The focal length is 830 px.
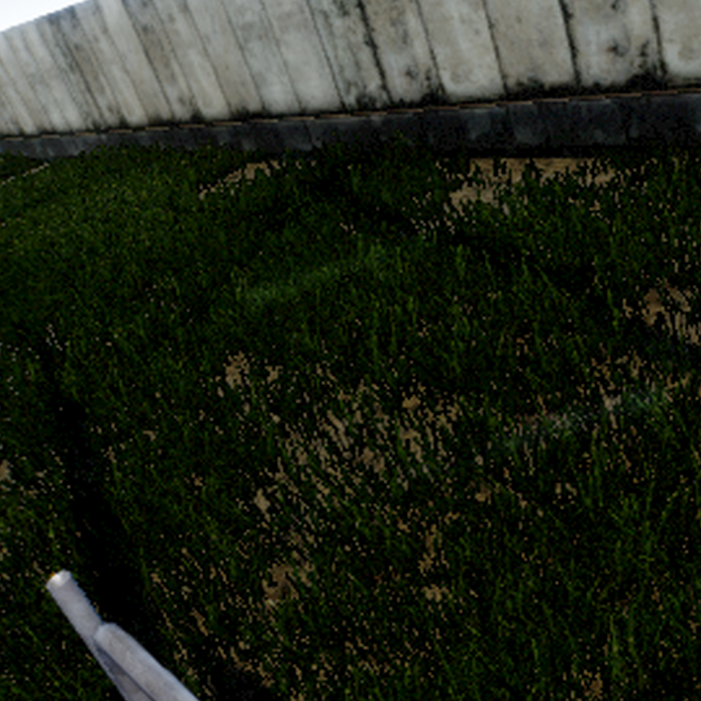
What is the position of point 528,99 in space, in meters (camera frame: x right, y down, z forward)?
(2.46, -3.43, 11.13)

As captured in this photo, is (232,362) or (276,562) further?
(232,362)

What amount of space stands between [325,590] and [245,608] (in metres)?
0.52

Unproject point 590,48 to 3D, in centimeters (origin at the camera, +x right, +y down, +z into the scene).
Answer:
(298, -374, 997)

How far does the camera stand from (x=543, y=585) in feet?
14.4

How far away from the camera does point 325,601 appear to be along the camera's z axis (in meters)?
4.88

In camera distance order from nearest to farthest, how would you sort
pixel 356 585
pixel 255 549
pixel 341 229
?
pixel 356 585 → pixel 255 549 → pixel 341 229

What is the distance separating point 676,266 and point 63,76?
61.8ft

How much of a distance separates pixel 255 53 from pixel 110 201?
389 cm

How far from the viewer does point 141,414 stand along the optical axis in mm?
8663

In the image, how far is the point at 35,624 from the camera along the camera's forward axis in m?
5.93

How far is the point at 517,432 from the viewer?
5818mm

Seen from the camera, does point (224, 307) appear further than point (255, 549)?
Yes

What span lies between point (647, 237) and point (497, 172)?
3.83m

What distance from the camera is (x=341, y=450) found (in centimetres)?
684

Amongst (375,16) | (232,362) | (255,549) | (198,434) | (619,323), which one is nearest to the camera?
(255,549)

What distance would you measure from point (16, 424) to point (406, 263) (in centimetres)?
434

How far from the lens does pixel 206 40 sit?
53.2ft

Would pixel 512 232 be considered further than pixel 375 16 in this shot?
No

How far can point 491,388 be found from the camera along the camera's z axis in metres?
6.37

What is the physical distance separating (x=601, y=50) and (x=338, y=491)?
695 centimetres

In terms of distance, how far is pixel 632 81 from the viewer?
32.1 feet

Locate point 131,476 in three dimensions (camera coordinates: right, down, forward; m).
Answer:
(-1.94, 1.12, 7.68)
